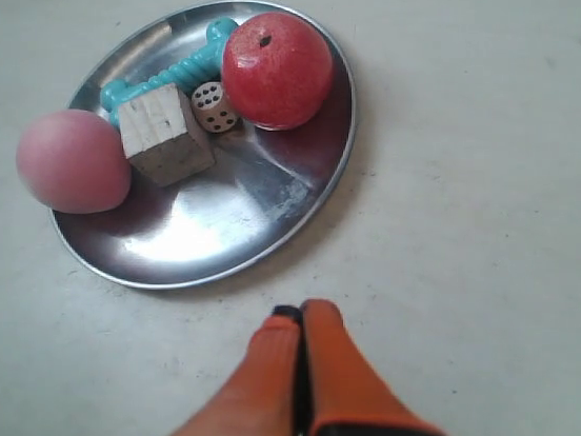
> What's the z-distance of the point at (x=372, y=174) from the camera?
Depth: 369 millimeters.
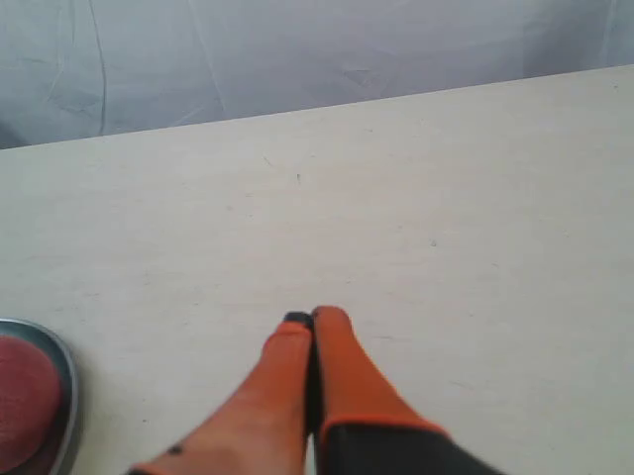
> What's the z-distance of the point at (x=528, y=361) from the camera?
Depth: 299 millimeters.
